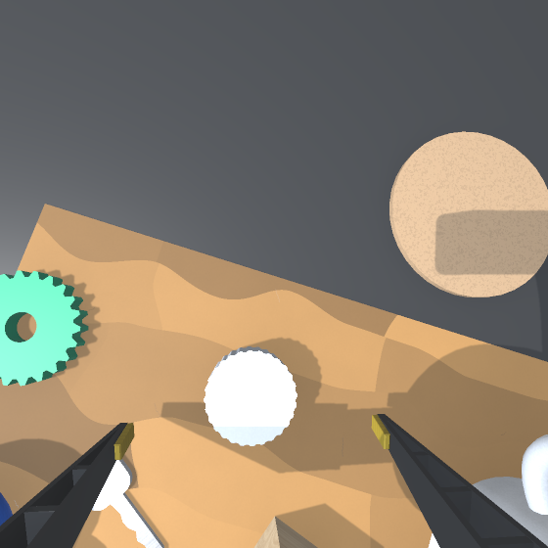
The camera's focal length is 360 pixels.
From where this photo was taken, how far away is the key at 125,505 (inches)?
About 6.1 inches.
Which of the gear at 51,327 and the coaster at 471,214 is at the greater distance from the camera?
The more distant is the coaster.
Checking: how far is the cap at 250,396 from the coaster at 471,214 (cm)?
I'd say 14.3 centimeters.
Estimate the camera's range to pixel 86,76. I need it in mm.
I'd estimate 179 millimeters.
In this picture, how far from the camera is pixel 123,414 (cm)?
Pixel 123,414 sits about 16.1 centimeters away.
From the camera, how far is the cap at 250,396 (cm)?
About 14.6 centimeters from the camera.
